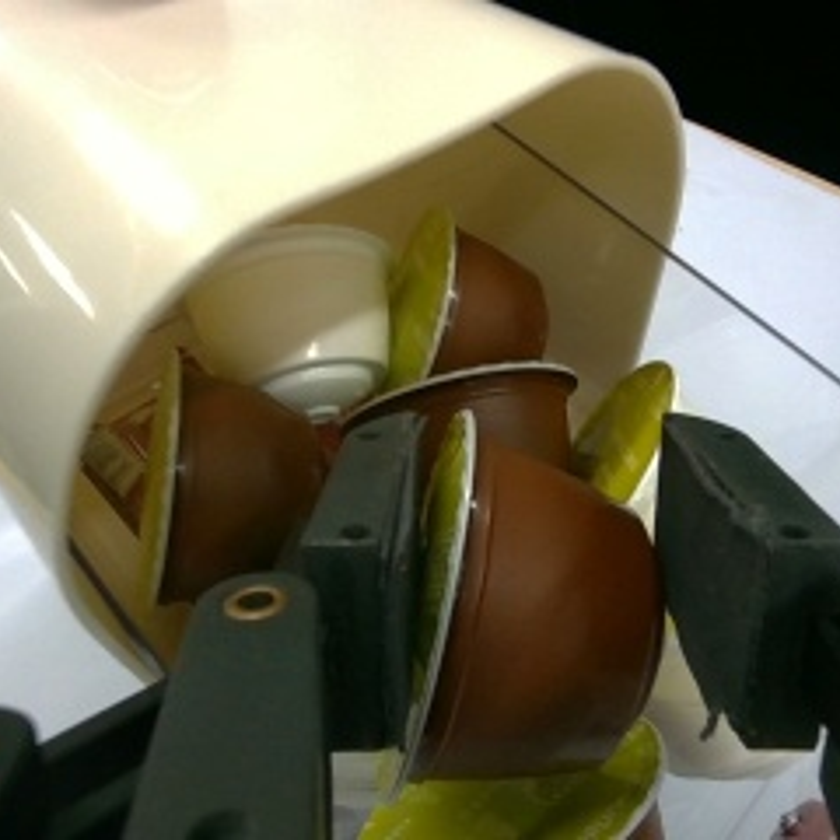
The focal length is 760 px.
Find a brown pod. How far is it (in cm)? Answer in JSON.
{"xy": [558, 603], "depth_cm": 8.7}
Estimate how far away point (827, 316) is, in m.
0.385
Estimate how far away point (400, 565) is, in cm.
8.0
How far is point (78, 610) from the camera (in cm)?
9.4
